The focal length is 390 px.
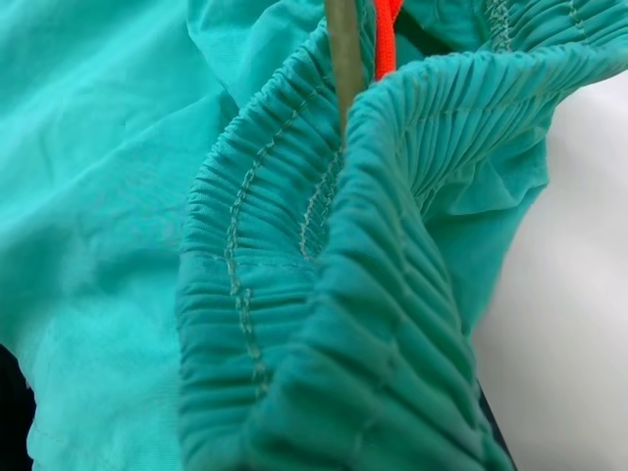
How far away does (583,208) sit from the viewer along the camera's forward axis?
126mm

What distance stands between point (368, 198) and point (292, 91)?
40 millimetres

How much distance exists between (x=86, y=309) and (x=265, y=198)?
2.91 inches

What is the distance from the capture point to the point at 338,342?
61 mm

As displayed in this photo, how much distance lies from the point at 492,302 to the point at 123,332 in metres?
0.117

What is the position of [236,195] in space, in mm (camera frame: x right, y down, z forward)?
(-18, -10, 97)

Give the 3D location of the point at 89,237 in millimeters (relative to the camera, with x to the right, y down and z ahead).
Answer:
(-70, 1, 122)

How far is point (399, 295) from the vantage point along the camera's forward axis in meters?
0.069

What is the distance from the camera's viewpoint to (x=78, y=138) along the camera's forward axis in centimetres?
13.9

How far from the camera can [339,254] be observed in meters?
0.070

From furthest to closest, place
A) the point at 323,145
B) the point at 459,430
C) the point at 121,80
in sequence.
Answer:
the point at 121,80
the point at 323,145
the point at 459,430

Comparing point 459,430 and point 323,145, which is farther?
point 323,145

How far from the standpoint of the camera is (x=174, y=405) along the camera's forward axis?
0.106 meters

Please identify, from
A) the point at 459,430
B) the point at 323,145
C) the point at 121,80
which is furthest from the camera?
the point at 121,80

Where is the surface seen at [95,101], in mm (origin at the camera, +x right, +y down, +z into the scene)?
(-80, -50, 144)

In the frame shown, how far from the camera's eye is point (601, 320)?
0.122 m

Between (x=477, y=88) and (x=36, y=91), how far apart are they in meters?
0.171

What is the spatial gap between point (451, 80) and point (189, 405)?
0.087 metres

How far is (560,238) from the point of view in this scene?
0.126m

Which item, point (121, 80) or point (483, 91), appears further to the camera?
point (121, 80)

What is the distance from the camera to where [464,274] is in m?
0.119

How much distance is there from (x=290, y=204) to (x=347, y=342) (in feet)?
0.150

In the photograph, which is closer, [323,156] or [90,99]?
[323,156]
